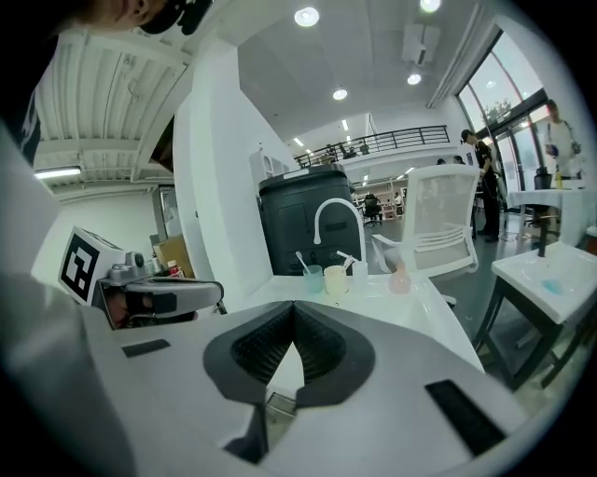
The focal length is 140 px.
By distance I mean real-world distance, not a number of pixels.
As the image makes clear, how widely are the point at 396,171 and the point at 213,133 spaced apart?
20.427 ft

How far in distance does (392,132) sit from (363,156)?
4.743 feet

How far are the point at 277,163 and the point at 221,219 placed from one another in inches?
86.94

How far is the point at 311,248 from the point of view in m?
0.76

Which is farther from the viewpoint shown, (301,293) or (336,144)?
(336,144)

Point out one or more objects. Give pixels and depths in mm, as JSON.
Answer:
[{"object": "bottle", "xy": [400, 278], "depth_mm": 445}]

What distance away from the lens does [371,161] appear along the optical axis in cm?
459.7

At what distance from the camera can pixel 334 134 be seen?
5.04 meters

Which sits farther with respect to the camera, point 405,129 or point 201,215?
point 405,129

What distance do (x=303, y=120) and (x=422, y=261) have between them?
613.7 centimetres

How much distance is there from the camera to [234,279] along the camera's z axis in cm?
56.9

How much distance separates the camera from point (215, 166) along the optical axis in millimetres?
505

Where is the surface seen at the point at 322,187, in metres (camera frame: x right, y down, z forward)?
(0.129, -0.240, 0.704)

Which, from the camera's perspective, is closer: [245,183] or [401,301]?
[401,301]

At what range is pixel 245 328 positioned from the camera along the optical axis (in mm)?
61

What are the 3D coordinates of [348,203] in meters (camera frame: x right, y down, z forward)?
(0.172, -0.103, 0.453)

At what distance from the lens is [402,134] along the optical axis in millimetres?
3760

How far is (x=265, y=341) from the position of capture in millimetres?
69
